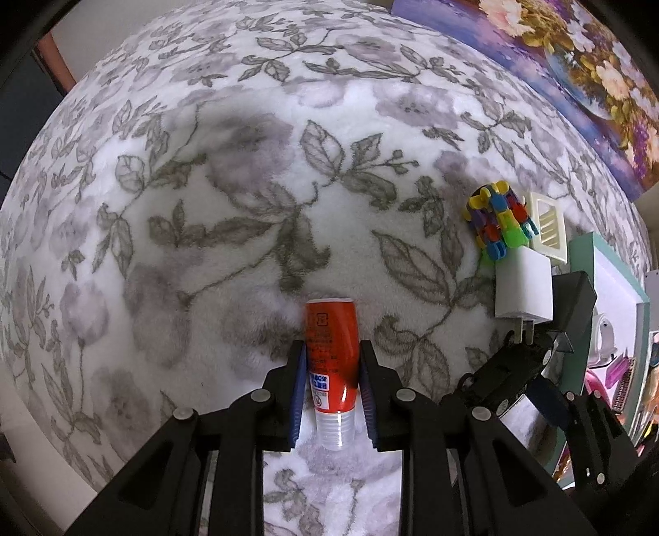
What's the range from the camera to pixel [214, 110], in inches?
About 5.4in.
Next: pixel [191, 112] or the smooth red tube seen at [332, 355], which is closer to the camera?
The smooth red tube seen at [332, 355].
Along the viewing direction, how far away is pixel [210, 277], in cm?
About 12.6cm.
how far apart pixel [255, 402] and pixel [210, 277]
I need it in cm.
About 7.8cm.
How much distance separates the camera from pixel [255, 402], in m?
About 0.074m.
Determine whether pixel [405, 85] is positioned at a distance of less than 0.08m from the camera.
No.
